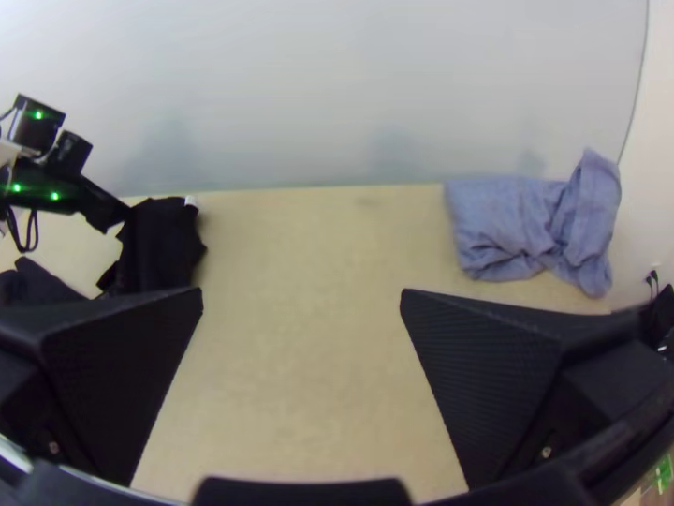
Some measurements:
**Question:** How far does the camera sit from point (x=241, y=316)? [inches]
**Answer:** 13.6 inches.

**Question:** How far from the camera would you say point (x=346, y=60) is? [inches]
**Answer:** 17.5 inches.

**Question:** Is point (x=430, y=161) nearer the camera than point (x=389, y=101), or is it the reverse?
**Answer:** Point (x=389, y=101).

**Question:** Distance from camera: which is greater, point (x=392, y=397) or point (x=518, y=273)?
**Answer:** Point (x=518, y=273).

**Question:** How far back from the lens is point (x=310, y=238)? [inches]
**Answer:** 16.5 inches.

